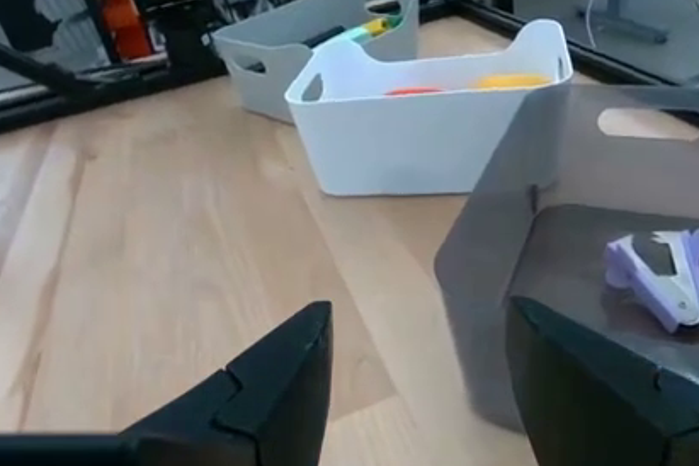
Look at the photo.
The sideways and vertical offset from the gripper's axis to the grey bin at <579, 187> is 12.6 cm to the right and 4.6 cm down.
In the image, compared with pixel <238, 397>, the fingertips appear higher.
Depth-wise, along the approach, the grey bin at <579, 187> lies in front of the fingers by 24.5 cm.
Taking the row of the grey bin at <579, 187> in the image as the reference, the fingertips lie below it.
